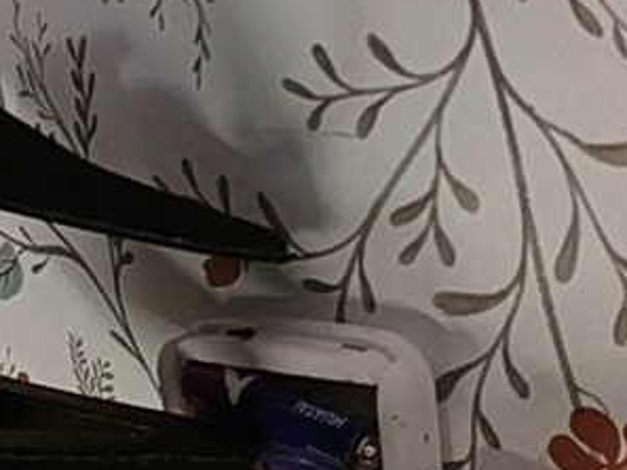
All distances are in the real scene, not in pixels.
Point x=155, y=336 and point x=438, y=218 are 7.8cm apart.
Of the two, point x=218, y=378 and point x=104, y=239, the one nearest the camera is point x=218, y=378.
The 3D distance between point x=450, y=298 and point x=444, y=201 comes to 1.5cm.
Measured point to point, point x=218, y=378 and point x=416, y=180 are 4.9cm apart.
Depth-wise, of point x=438, y=218 and point x=155, y=336, the nearer is point x=438, y=218.
Point x=416, y=180 lies at roughly 10.8cm from the camera.
The photo places point x=444, y=201 at a depth of 10.6cm.
Point x=450, y=298 is at a depth of 10.9cm.
